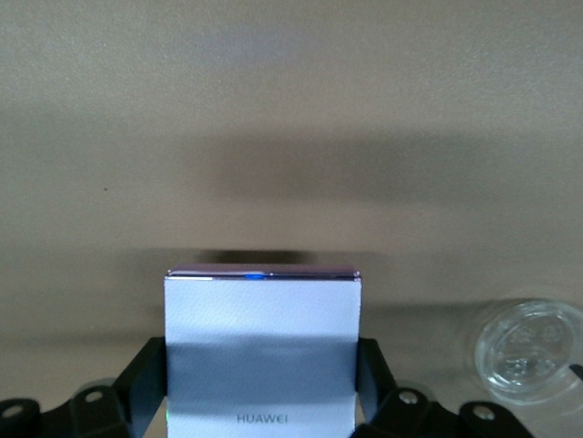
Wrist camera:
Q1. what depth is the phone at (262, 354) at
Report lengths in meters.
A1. about 0.142 meters

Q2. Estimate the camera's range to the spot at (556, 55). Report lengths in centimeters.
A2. about 15.7 centimeters

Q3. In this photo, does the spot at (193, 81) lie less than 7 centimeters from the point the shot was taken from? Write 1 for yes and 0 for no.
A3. 0

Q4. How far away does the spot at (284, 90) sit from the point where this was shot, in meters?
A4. about 0.154 meters

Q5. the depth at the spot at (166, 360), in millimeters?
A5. about 142 millimeters

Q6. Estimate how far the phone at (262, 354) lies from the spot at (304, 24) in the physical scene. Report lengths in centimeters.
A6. about 13.1 centimeters

